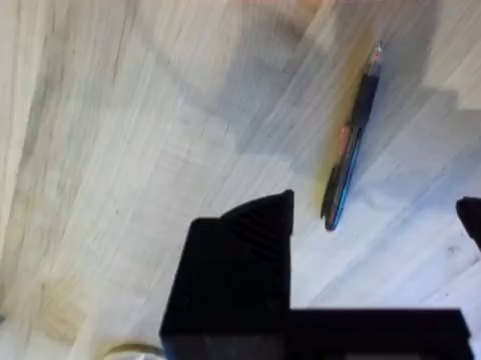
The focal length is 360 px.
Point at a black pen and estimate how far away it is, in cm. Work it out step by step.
Location: (338, 186)
Endpoints: (325, 226), (378, 42)
Apparent size = sqrt((378 - 325)^2 + (226 - 42)^2) = 191 px
Physical size: about 14.0 cm
Depth = focal length * physical size / apparent size = 360 * 14.0 / 191 = 26.4 cm
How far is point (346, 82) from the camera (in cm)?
23.5
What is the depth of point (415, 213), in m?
0.29
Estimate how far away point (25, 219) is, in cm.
31.7
